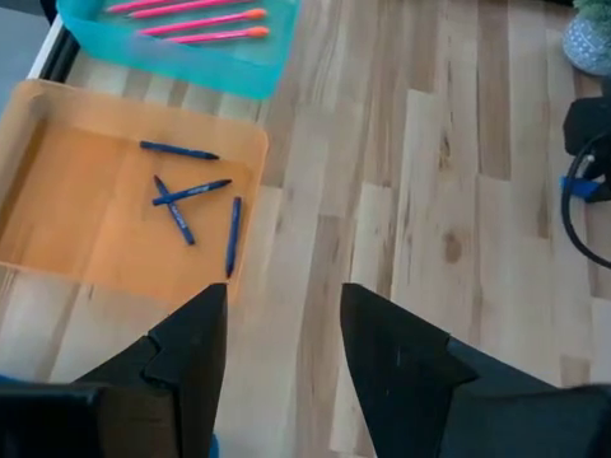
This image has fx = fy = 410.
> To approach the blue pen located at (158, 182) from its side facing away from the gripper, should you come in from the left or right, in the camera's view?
left
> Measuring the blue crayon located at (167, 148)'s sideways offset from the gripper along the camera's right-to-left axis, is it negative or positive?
positive
